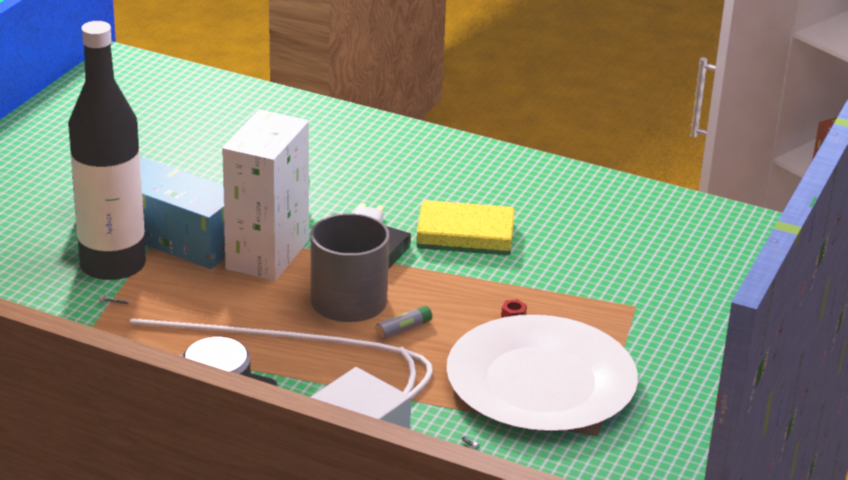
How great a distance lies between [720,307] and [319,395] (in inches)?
20.52

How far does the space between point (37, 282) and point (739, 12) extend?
116.1cm

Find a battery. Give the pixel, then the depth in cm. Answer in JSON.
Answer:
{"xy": [404, 322], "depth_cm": 198.2}

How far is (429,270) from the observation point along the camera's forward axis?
82.58 inches

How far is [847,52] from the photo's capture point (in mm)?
2903

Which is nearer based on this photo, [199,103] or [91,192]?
[91,192]

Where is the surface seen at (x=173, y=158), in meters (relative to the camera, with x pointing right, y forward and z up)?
(-0.319, 2.295, 0.104)

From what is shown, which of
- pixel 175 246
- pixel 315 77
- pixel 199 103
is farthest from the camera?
pixel 315 77

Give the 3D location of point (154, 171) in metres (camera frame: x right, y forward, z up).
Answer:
(-0.318, 2.126, 0.081)

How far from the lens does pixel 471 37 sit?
3993 millimetres

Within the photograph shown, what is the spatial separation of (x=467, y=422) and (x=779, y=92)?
52.72 inches

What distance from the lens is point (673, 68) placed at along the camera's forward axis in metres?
3.90

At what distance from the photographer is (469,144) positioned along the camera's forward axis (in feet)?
7.71

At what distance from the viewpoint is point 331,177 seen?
7.444 ft

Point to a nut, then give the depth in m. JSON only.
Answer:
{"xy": [513, 308], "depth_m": 2.030}

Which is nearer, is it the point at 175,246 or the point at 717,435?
the point at 717,435

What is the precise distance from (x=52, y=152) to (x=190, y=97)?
22.4cm

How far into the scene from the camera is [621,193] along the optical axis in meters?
2.26

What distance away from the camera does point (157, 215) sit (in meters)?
2.09
